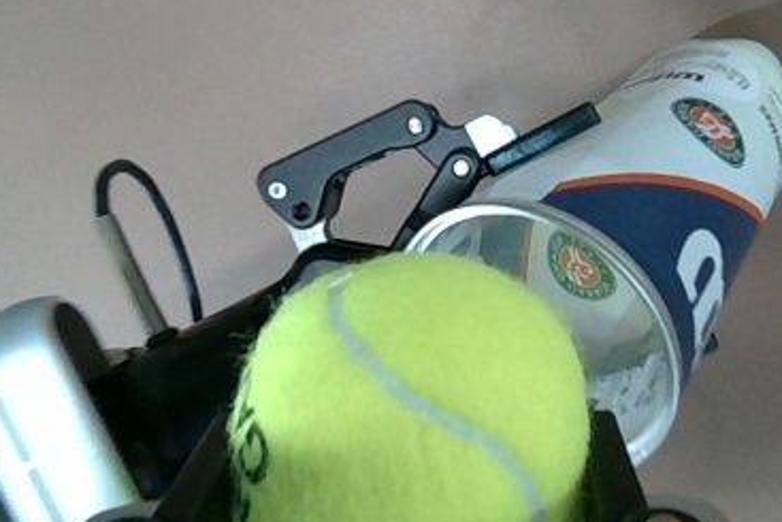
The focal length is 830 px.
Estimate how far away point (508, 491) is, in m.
0.12
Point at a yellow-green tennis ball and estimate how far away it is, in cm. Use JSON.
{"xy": [410, 420], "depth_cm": 12.7}
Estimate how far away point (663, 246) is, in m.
0.18
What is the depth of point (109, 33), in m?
0.56
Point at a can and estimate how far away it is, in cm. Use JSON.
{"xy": [631, 222], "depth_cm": 18.1}
